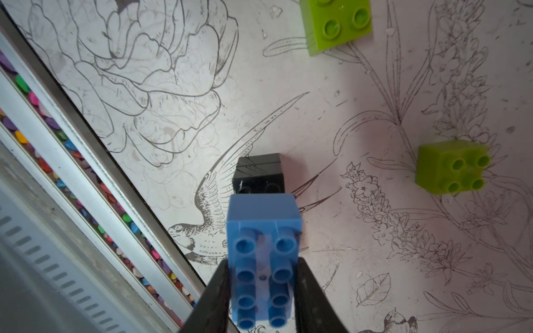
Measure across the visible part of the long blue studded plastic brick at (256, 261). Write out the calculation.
Actual size ≈ 3.0 cm
Edge pixels: (228, 262), (297, 260)
Apparent size = √((297 − 228)² + (262 − 260)²) = 69 px
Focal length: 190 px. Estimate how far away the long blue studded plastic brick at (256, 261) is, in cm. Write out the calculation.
Depth = focal length × actual size / apparent size = 190 × 3.0 / 69 = 8.3 cm
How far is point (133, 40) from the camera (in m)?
0.123
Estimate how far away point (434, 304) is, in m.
0.201
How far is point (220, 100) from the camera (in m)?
0.136
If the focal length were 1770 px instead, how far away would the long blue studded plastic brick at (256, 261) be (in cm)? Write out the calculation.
Depth = focal length × actual size / apparent size = 1770 × 3.0 / 69 = 77.0 cm
